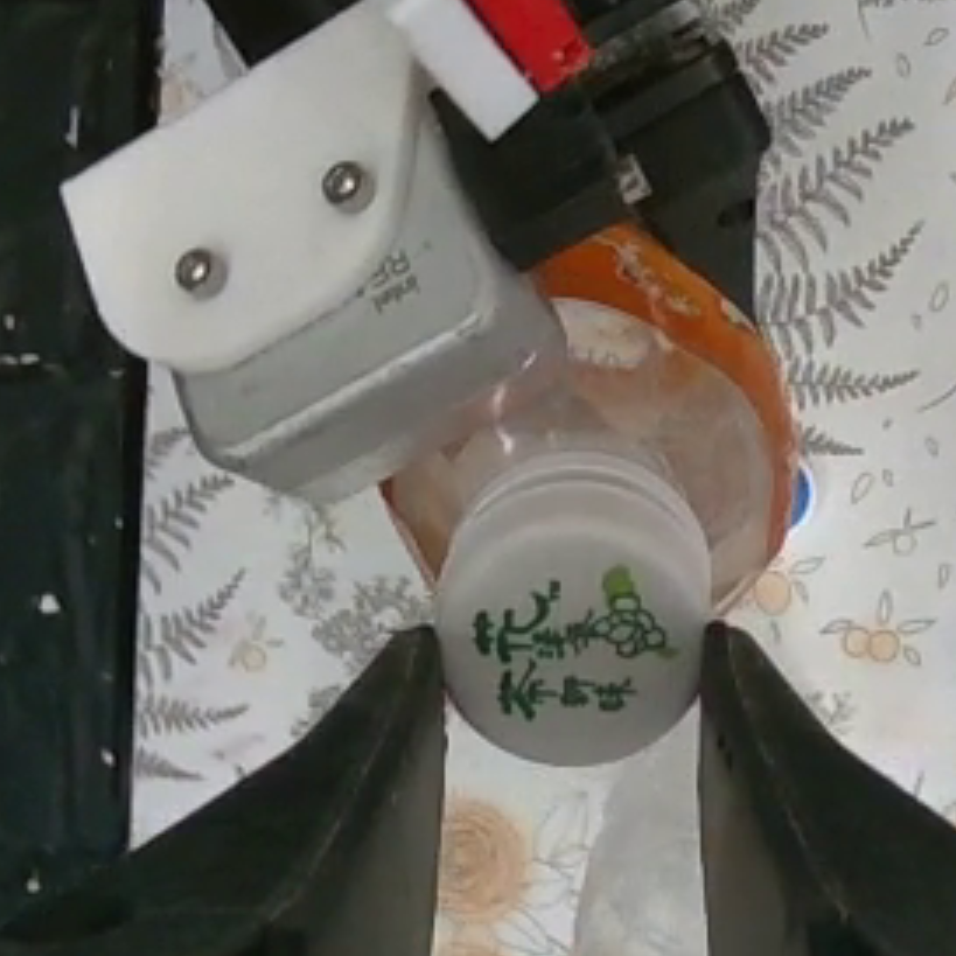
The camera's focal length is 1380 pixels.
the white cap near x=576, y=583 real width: 2.9 cm.
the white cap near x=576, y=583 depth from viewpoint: 14.4 cm.
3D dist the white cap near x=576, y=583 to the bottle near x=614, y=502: 1.0 cm.
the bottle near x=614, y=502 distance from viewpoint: 14.6 cm.
